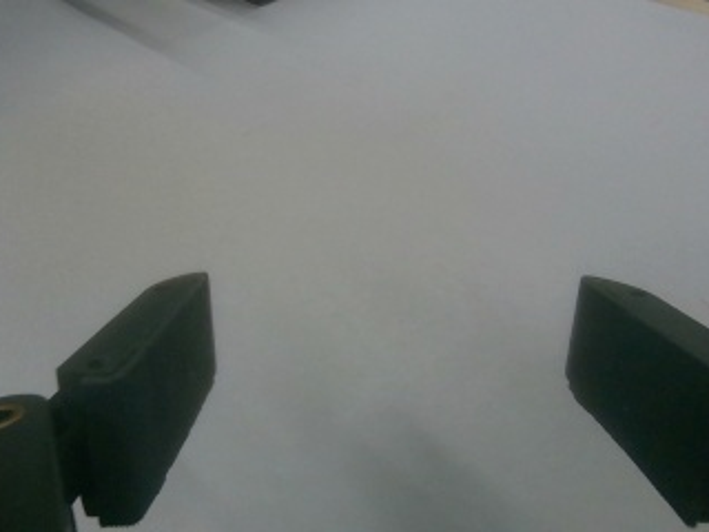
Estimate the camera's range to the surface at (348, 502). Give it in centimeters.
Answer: 13.3 cm
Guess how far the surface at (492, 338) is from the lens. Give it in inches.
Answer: 6.5 in
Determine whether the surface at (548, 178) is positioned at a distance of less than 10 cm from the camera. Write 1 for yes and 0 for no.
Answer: 0
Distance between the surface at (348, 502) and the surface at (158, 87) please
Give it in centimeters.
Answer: 23.1 cm
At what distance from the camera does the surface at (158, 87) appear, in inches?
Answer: 10.2 in
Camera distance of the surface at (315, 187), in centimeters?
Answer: 21.2 cm
